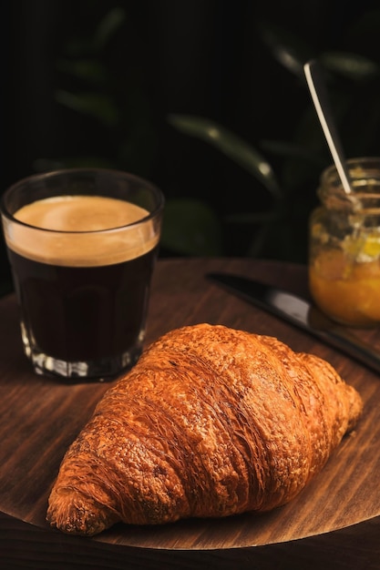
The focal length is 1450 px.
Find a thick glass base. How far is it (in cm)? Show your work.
Pixel: (80, 367)
Opposite edges: (27, 357), (130, 367)
Apparent size = sqrt((130 - 27)**2 + (367 - 357)**2) = 103 px
Physical size ~ 5.5 cm
Depth = focal length * physical size / apparent size = 1450 * 5.5 / 103 = 77.4 cm
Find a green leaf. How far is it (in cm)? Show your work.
Pixel: (229, 147)
Opposite edges: (169, 115), (281, 190)
Apparent size = sqrt((281 - 169)**2 + (190 - 115)**2) = 135 px
Physical size ~ 9.5 cm
Depth = focal length * physical size / apparent size = 1450 * 9.5 / 135 = 102.0 cm
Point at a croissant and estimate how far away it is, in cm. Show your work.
Pixel: (202, 433)
Opposite edges: (52, 491), (342, 381)
Apparent size = sqrt((342 - 52)**2 + (491 - 381)**2) = 310 px
Physical size ~ 14.0 cm
Depth = focal length * physical size / apparent size = 1450 * 14.0 / 310 = 65.5 cm
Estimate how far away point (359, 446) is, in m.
0.71
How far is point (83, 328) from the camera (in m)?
0.76
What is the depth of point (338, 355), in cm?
78.6
